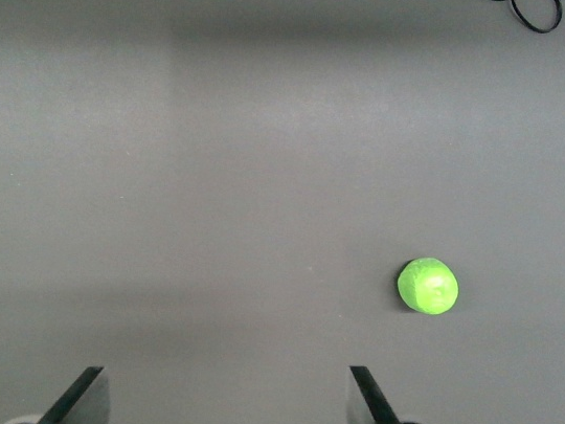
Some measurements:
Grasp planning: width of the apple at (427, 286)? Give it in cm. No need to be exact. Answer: Approx. 8 centimetres.
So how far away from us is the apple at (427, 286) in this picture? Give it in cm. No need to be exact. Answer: Approx. 52 centimetres.
